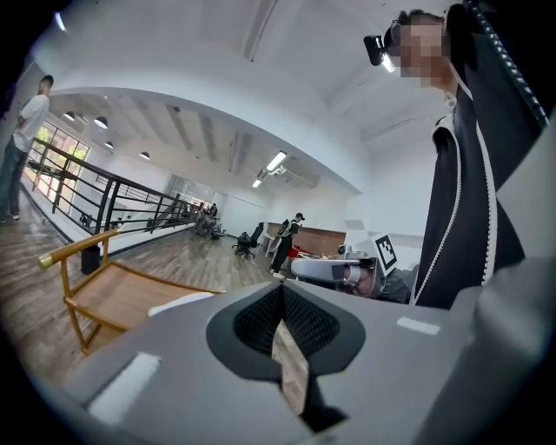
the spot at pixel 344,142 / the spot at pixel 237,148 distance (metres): 3.61
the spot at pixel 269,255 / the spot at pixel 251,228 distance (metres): 1.69
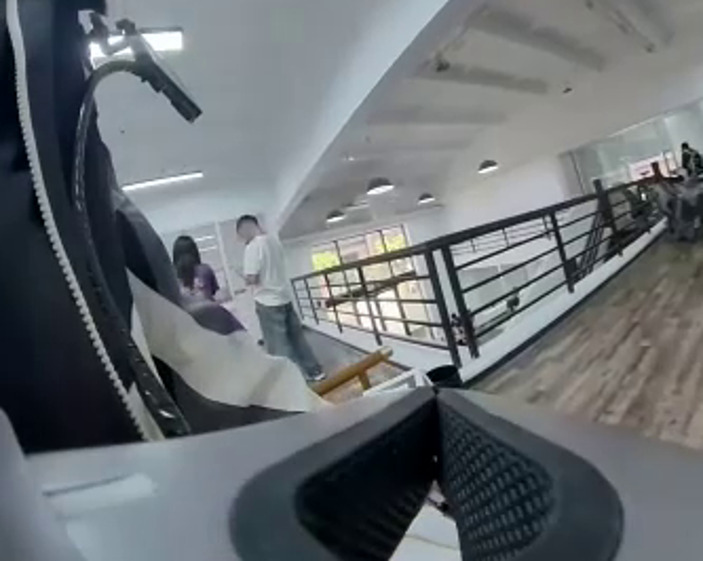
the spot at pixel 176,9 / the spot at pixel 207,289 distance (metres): 2.55
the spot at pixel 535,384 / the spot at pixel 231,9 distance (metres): 4.00
